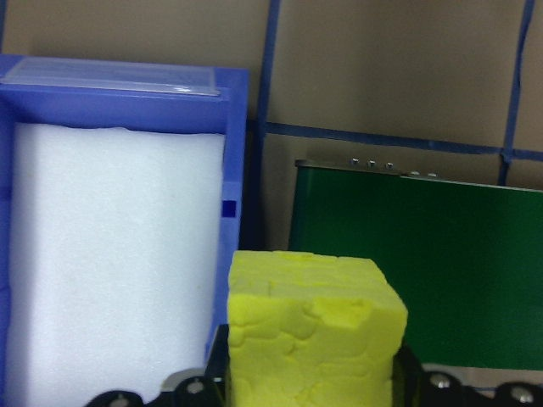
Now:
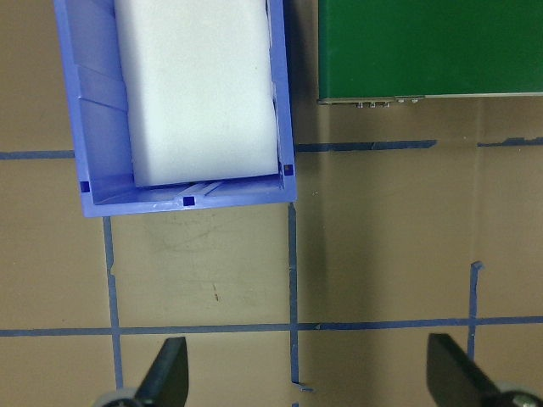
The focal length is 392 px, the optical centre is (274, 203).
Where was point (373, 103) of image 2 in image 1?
hidden
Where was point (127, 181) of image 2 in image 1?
out of view
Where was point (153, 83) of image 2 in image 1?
[51, 293]
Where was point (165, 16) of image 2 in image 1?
[82, 207]
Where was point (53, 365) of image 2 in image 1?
out of view
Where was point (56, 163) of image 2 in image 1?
out of view
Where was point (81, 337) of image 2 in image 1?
out of view
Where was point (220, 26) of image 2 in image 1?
[156, 229]
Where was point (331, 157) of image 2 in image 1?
hidden
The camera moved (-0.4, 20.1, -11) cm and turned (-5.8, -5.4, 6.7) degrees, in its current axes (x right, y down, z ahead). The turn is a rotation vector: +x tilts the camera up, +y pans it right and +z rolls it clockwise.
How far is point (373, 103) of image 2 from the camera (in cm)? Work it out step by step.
Match in image 1: hidden, so can't triangulate
Depth ≈ 43.8 cm
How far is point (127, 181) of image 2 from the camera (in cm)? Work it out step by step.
Match in image 1: out of view, so can't triangulate
Depth ≈ 45.6 cm
